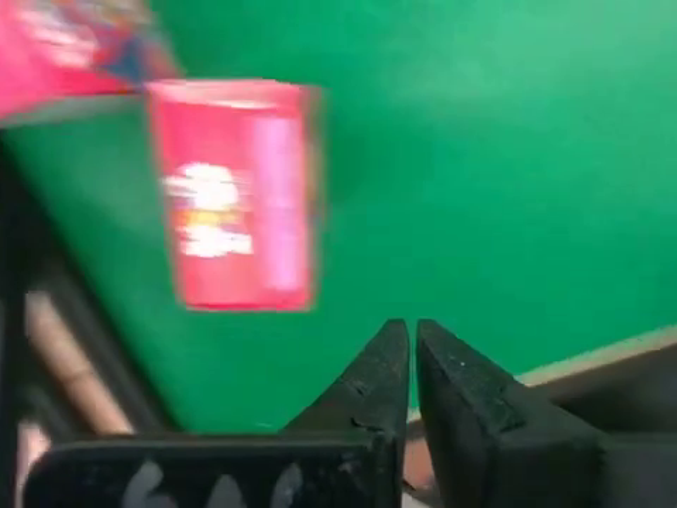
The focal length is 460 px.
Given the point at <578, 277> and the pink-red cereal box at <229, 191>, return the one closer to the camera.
Looks like the pink-red cereal box at <229, 191>.
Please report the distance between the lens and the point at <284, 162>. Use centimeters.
Roughly 14.2 cm.
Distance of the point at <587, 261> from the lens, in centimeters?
Somewhere near 29.0 cm.
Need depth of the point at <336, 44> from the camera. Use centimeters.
Roughly 24.1 cm from the viewpoint.
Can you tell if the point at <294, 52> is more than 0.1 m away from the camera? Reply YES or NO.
YES
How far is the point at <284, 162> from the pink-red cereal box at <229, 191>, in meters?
Around 0.019 m, point to point.
